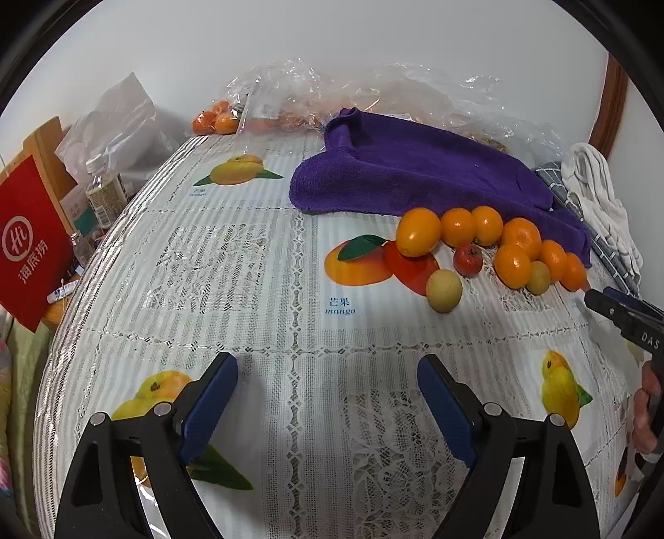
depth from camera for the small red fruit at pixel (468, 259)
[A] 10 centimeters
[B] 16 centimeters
B
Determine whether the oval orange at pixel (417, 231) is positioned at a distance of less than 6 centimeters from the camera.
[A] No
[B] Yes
A
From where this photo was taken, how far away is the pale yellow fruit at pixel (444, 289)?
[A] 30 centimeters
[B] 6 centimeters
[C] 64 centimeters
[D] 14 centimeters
D
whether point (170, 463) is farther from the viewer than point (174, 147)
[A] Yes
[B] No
B
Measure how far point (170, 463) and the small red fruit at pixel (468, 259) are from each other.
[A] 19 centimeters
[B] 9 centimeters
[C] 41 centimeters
A
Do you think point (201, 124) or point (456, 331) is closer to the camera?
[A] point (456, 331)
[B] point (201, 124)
A
